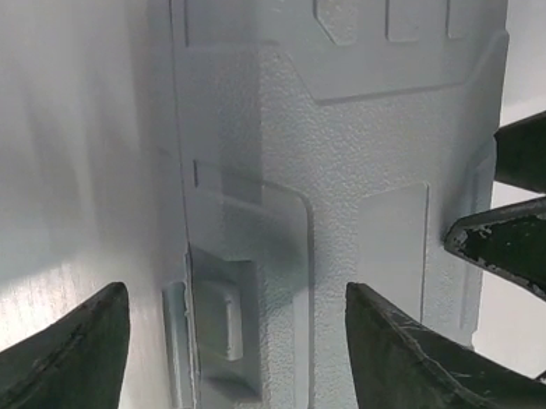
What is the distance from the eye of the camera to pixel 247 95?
0.13m

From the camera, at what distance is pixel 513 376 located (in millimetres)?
87

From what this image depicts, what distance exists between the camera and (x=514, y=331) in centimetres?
33.5

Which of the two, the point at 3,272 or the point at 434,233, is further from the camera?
the point at 434,233

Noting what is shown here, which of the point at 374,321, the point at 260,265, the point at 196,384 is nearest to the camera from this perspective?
the point at 374,321

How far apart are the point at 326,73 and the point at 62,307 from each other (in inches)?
4.04

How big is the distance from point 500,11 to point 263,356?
13.2 cm

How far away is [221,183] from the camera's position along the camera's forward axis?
0.14m

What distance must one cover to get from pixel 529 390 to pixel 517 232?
10.0 cm

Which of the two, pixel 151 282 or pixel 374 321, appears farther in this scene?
pixel 151 282

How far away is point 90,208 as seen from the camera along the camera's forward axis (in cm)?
16.0

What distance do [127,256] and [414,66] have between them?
0.10 metres

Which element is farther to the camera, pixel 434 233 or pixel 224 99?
pixel 434 233

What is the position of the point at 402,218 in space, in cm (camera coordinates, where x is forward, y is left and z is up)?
(17.3, -4.0, -0.5)

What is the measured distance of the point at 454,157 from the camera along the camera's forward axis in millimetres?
181

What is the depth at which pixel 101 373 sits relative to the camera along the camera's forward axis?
0.377 feet

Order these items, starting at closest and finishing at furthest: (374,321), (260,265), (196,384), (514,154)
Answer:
(374,321) → (260,265) → (196,384) → (514,154)

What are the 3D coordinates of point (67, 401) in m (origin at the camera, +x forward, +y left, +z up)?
(0.093, 0.037, -0.035)

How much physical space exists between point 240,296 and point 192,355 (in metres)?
0.04

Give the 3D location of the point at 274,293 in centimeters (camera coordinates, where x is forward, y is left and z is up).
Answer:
(14.7, 0.0, -2.4)

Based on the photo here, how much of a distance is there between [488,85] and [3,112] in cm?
14.9

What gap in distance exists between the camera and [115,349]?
0.421ft

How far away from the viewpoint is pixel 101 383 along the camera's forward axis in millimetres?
115
